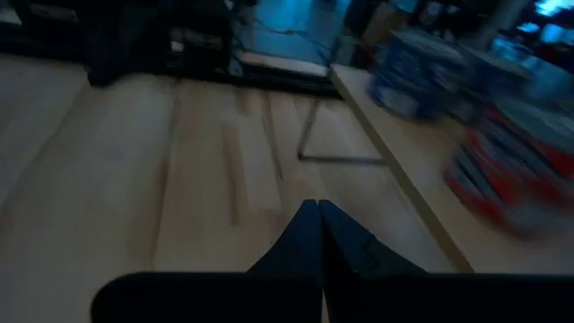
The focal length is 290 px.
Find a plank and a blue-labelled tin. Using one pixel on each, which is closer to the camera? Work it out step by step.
Plank: pixel (82, 206), depth ≈ 28.9 cm
Blue-labelled tin: pixel (423, 59), depth ≈ 25.3 cm
Depths: 25.3 < 28.9
Closer: blue-labelled tin
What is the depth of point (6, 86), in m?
0.400
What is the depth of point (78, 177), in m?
0.315
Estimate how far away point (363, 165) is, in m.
0.471
